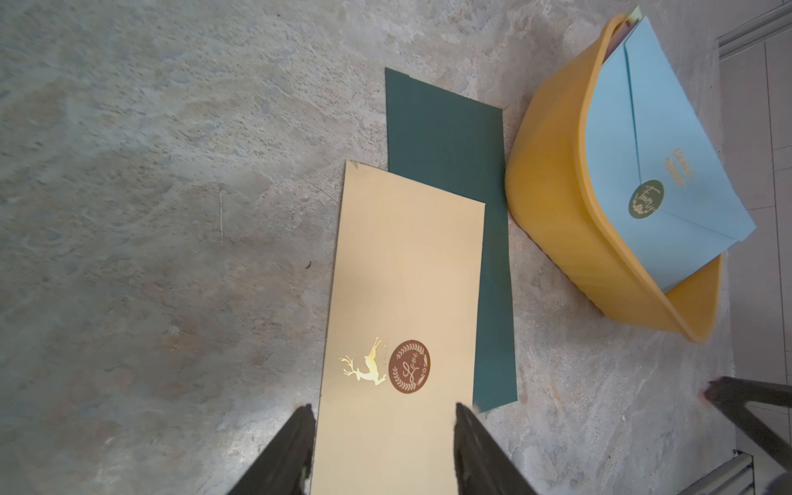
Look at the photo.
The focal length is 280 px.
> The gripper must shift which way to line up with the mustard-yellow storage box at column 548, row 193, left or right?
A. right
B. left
A
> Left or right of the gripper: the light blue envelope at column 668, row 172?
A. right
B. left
A
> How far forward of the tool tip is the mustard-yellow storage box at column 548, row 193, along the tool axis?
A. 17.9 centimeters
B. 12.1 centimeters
B
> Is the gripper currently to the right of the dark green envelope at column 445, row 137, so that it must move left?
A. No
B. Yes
A
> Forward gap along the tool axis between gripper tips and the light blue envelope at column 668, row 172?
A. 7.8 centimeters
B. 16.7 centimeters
B
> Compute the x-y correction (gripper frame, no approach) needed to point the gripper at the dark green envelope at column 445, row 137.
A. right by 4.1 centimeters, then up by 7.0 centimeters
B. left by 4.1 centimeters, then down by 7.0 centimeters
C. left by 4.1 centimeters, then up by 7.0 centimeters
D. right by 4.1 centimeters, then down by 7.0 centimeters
A
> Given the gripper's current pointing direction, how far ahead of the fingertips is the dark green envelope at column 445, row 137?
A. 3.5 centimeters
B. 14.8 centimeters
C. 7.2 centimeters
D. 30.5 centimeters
B
